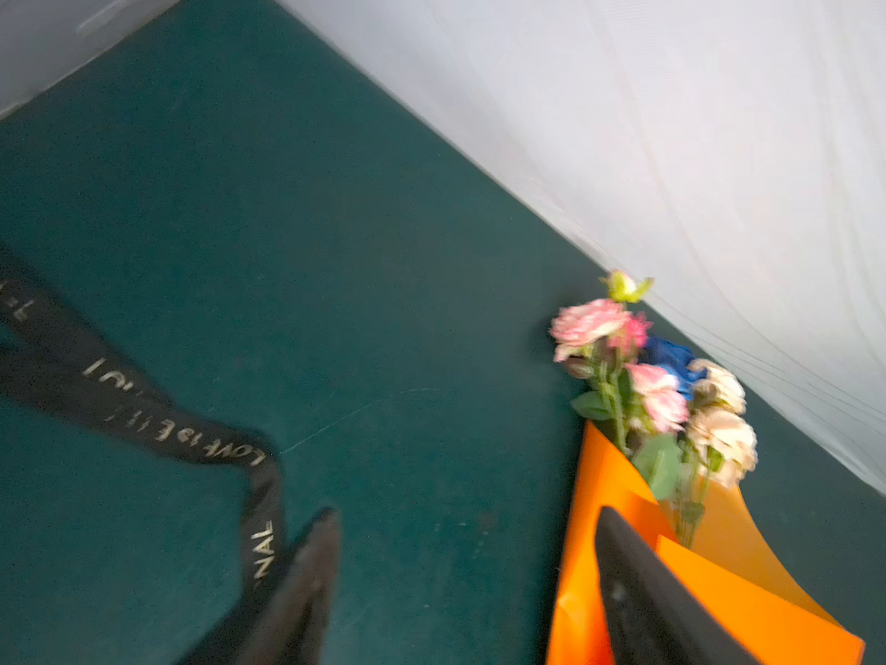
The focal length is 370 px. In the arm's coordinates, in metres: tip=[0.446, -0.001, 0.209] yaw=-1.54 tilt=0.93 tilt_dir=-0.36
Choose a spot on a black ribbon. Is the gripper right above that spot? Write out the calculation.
Black ribbon: at (111, 391)
Where the gripper would land: (335, 499)
Error right in the picture ≈ -0.133 m
Error up in the picture ≈ 0.059 m
Picture right, in the arm's axes = (cos(yaw), sin(yaw)) = (cos(-1.54), sin(-1.54)) = (0.031, -1.000)
Picture up, in the arm's axes = (-sin(yaw), cos(yaw)) = (1.000, 0.031)
Move = error right * picture right + error up * picture up = -0.133 * (0.031, -1.000) + 0.059 * (1.000, 0.031) = (0.055, 0.135) m
New position = tip + move = (0.446, -0.001) + (0.055, 0.135) = (0.501, 0.134) m
Distance to move = sqrt(0.055^2 + 0.135^2) = 0.146 m
Lined up (within 0.02 m)? 0.146 >= 0.02, so no
